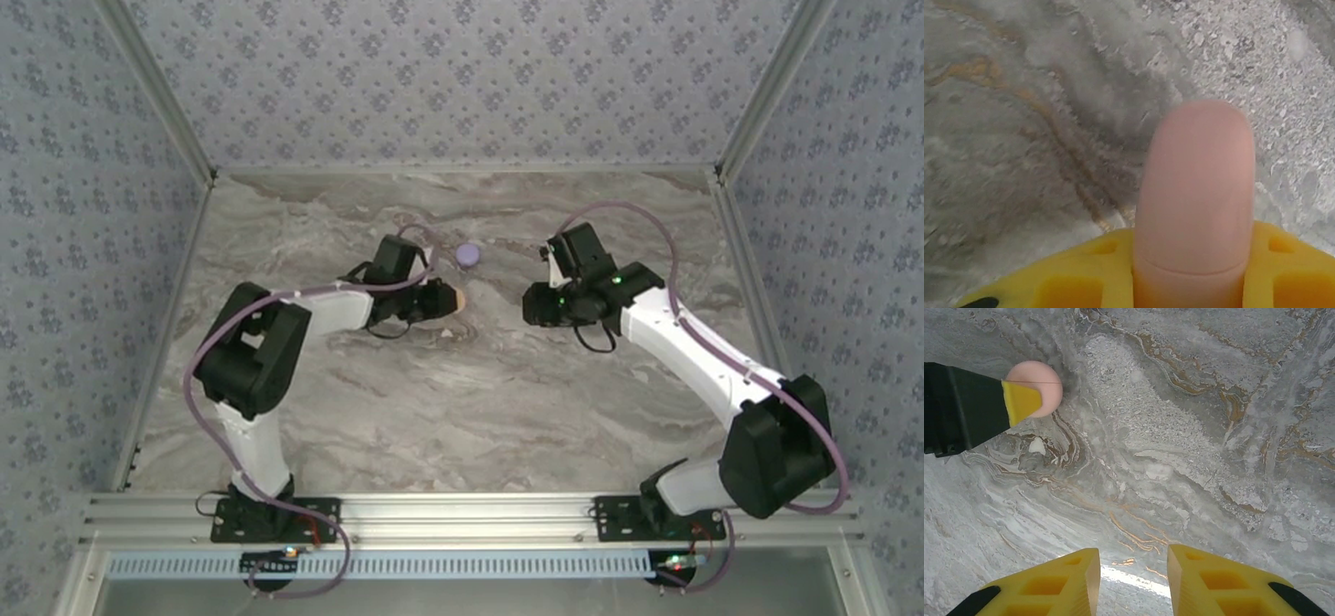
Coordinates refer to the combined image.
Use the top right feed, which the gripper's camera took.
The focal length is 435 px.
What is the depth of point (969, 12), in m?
0.097
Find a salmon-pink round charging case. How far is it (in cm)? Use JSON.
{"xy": [1195, 179], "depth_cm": 7.3}
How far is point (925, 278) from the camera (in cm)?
9.1
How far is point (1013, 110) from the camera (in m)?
0.103
